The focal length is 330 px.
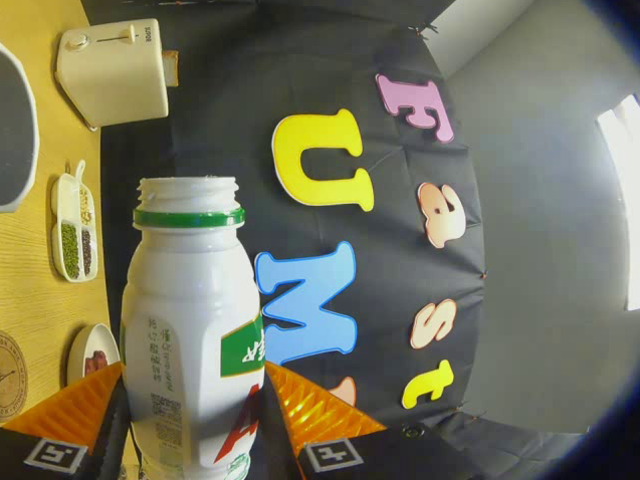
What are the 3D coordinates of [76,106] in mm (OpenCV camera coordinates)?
(-387, -270, 400)

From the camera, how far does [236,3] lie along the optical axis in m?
0.759

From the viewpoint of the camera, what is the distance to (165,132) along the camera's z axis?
72.6 cm

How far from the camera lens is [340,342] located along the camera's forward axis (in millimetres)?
919

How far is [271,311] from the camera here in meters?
0.833

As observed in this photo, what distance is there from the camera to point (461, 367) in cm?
118.3

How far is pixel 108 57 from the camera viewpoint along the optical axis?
334mm

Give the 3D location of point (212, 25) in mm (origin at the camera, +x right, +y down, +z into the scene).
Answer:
(-250, -750, 763)

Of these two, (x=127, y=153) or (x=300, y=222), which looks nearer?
(x=127, y=153)

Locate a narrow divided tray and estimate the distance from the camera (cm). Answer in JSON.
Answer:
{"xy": [74, 228], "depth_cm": 37.3}

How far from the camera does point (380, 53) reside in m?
1.014

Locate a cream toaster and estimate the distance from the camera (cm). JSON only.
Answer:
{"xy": [113, 72], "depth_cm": 35.1}

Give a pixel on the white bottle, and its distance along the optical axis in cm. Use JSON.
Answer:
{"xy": [191, 333], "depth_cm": 8.8}

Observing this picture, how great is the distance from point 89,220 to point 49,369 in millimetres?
297

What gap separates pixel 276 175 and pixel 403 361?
2.595ft

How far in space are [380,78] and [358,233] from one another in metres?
0.615

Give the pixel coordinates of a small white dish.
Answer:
(92,352)

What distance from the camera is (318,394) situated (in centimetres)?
11.4

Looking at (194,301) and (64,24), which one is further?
(64,24)

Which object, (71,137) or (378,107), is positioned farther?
(378,107)

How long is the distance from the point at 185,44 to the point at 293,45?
339mm
